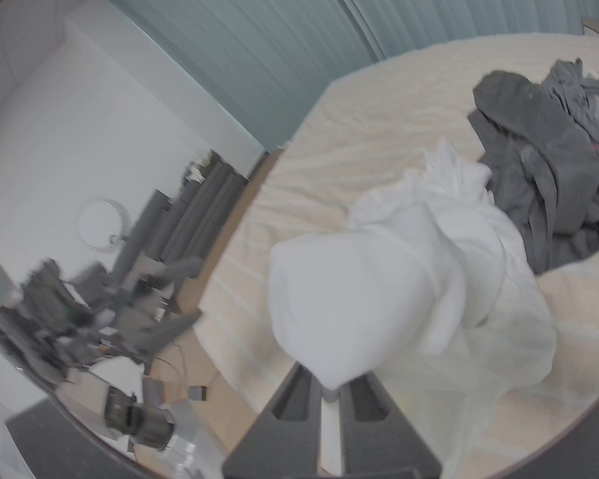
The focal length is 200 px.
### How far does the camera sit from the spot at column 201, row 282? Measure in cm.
About 182.5 centimeters from the camera.

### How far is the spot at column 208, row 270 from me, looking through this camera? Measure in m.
The depth is 1.842 meters.

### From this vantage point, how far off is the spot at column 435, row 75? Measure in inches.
Maybe 18.1 inches.

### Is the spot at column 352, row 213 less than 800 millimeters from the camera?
yes

